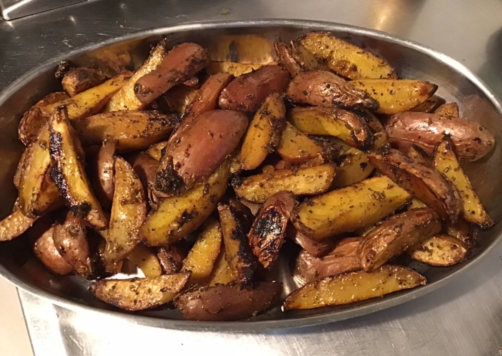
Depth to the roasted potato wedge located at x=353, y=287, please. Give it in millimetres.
344 mm

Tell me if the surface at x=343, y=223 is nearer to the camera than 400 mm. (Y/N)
Y

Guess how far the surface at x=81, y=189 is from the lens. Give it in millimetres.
340 mm

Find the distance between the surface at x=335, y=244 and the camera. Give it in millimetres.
360 mm

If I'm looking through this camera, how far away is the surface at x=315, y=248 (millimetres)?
348 mm

